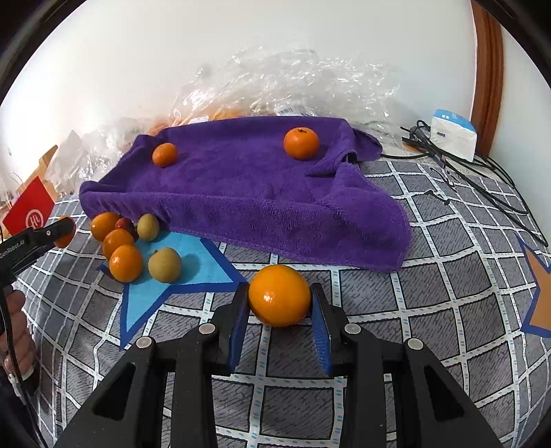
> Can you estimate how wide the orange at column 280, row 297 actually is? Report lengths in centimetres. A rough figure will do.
About 3 centimetres
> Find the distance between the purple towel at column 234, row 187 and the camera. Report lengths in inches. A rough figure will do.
About 8 inches
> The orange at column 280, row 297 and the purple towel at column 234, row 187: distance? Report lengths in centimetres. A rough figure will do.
About 15 centimetres
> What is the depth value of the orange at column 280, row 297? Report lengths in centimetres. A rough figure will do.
About 10 centimetres
